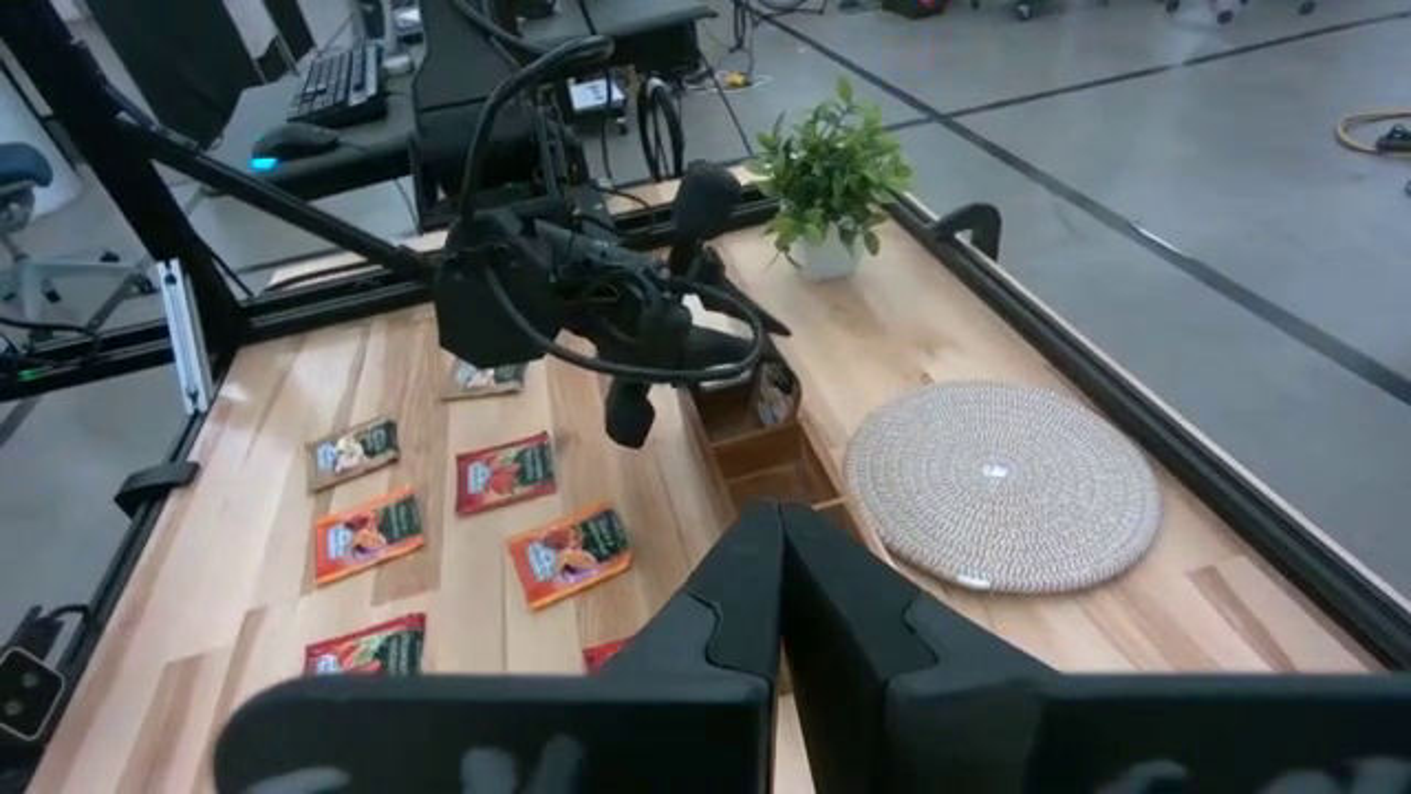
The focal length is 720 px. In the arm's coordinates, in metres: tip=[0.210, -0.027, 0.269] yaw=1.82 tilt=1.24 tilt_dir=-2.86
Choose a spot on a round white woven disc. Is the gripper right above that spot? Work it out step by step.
Round white woven disc: at (1002, 484)
Spot straight below the gripper: below the image
Gap right in the image ~ 0.161 m
Gap up in the image ~ 0.260 m
Image right, in the arm's axes = (cos(yaw), sin(yaw)) = (cos(1.82), sin(1.82)) = (-0.247, 0.969)
Image up, in the arm's axes = (-sin(yaw), cos(yaw)) = (-0.969, -0.247)
Move = gap right * image right + gap up * image up = 0.161 * (-0.247, 0.969) + 0.260 * (-0.969, -0.247) = (-0.292, 0.092) m
Target = tip + move = (0.210, -0.027) + (-0.292, 0.092) = (-0.082, 0.065) m
Distance to move = sqrt((-0.292)**2 + 0.092**2) = 0.306 m
Lined up (within 0.02 m)? 0.306 >= 0.02, so no
